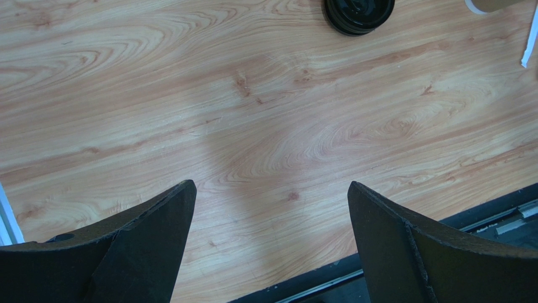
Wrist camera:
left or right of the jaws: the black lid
Right!

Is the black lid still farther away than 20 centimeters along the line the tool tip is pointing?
Yep

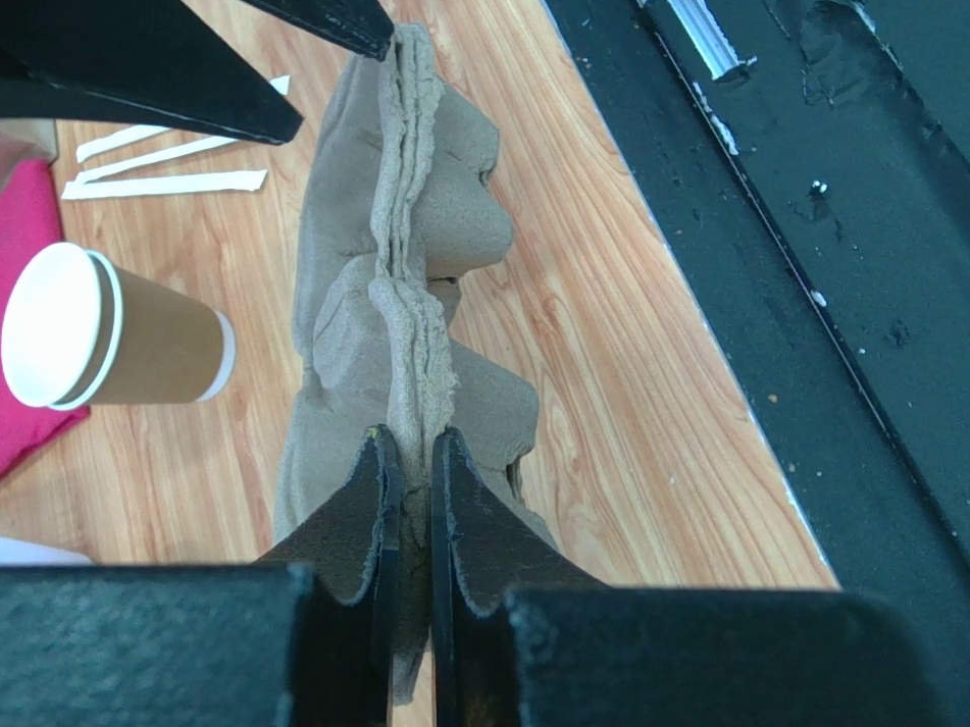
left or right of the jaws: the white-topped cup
Left!

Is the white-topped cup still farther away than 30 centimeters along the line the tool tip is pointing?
Nope

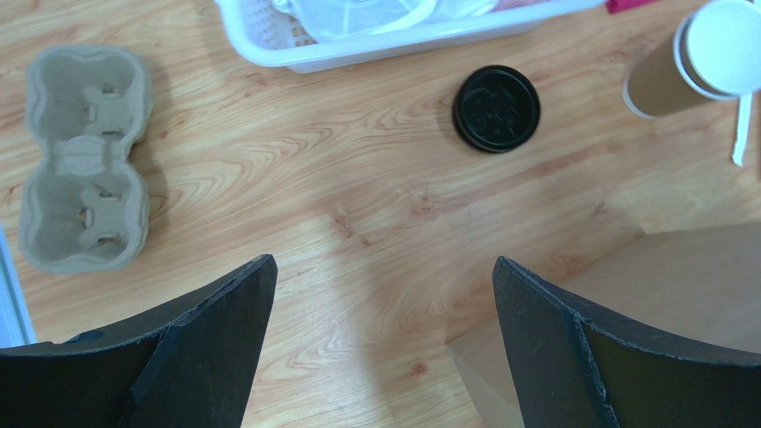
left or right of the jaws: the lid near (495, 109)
Right!

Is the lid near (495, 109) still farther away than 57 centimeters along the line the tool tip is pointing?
Nope

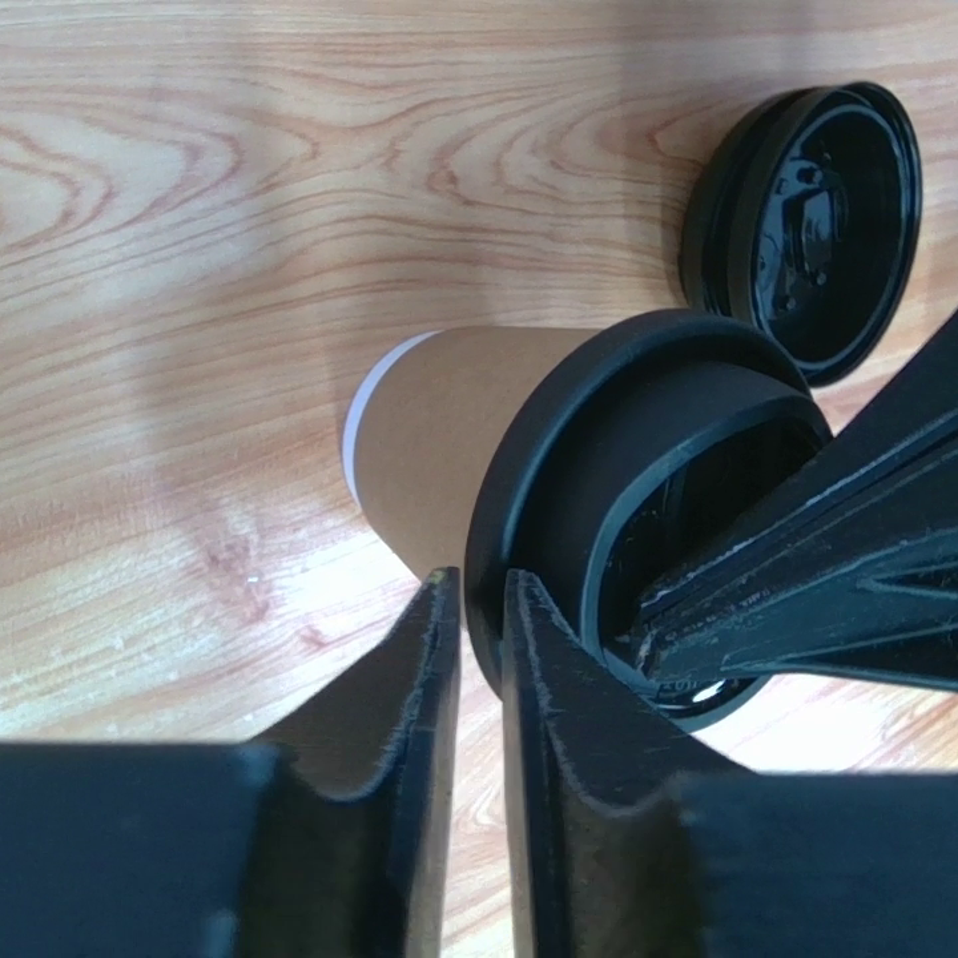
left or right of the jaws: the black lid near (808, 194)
Right!

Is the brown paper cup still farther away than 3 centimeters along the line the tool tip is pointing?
Yep

